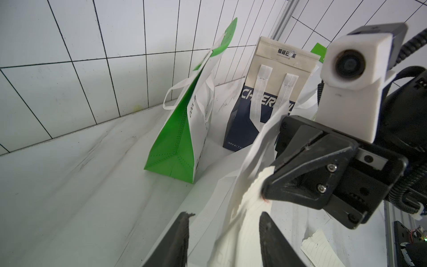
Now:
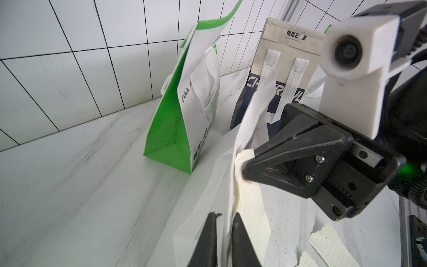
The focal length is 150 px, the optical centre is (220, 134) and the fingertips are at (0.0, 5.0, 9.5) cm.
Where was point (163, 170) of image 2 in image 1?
[158, 179]
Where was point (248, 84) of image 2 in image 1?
[242, 96]
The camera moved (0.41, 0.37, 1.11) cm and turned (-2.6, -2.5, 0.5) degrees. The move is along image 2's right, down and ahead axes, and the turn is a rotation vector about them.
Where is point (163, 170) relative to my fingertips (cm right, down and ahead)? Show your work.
Match in image 1: (158, 179)
Lens distortion: small
Corrected for the turn = (158, 179) rotated by (2.6, 2.5, -0.5) degrees = (167, 171)
Disparity in x = 167 - 163 = 4 px, too small to triangulate
Depth by eye ≈ 31.3 cm
Right of the camera ≈ -12.0 cm
Down from the camera ≈ 7.2 cm
From the fingertips = (right, down, depth) - fingertips = (-12.0, 7.2, 31.3) - (0.0, 5.0, 9.5) = (-12.0, 2.2, 21.8) cm
Is that point where the fingertips would close? no
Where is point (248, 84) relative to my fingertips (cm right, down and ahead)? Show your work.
Match in image 1: (242, 96)
Lens distortion: small
Corrected for the turn = (242, 96) rotated by (2.6, 2.5, -0.5) degrees = (249, 88)
Disparity in y = 88 - 84 = 4 px, too small to triangulate
Depth by eye ≈ 30.9 cm
Right of the camera ≈ 5.7 cm
Down from the camera ≈ -9.5 cm
From the fingertips = (right, down, depth) - fingertips = (5.7, -9.5, 30.9) - (0.0, 5.0, 9.5) = (5.7, -14.5, 21.4) cm
Is that point where the fingertips would close? no
